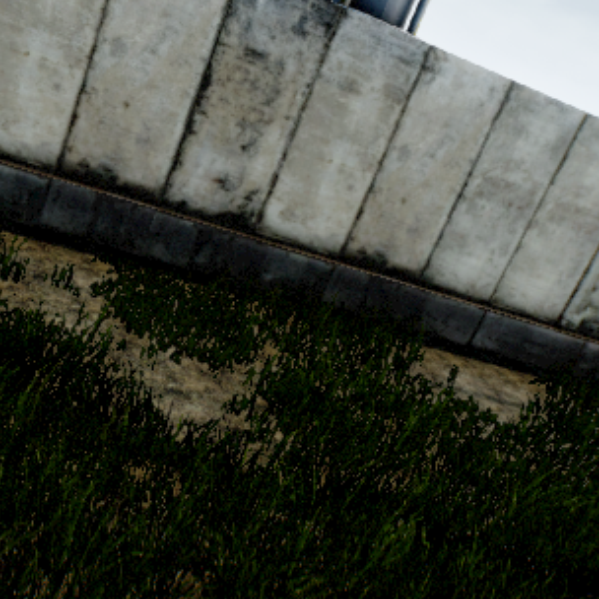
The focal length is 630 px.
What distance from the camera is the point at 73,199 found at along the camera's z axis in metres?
7.22

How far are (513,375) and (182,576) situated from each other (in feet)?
22.9

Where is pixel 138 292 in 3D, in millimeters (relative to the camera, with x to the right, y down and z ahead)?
(-1732, -100, 6796)

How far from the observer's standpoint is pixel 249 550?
4.26m

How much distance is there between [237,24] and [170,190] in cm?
210

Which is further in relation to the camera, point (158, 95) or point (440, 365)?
point (440, 365)

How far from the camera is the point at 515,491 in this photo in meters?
5.84

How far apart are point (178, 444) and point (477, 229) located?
5214 millimetres

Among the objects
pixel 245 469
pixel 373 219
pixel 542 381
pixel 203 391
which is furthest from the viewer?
pixel 542 381

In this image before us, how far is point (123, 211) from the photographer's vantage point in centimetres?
742

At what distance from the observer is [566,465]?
24.2 ft

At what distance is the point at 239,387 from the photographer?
251 inches

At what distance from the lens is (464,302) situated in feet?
29.7

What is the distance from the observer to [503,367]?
979 centimetres

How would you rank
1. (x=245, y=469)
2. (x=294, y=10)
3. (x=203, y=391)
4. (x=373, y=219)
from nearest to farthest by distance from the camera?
(x=245, y=469), (x=203, y=391), (x=294, y=10), (x=373, y=219)

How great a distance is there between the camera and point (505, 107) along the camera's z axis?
7.86m

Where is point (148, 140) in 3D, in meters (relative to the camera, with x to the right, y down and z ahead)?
(-1.76, -1.86, 7.12)

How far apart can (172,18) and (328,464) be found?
15.9 ft

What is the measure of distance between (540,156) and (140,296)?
546 cm

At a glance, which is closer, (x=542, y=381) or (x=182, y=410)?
(x=182, y=410)

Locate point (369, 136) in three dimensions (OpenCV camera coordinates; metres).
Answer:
(0.87, -2.04, 7.67)

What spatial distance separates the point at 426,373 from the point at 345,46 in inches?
168

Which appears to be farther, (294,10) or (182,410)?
(294,10)
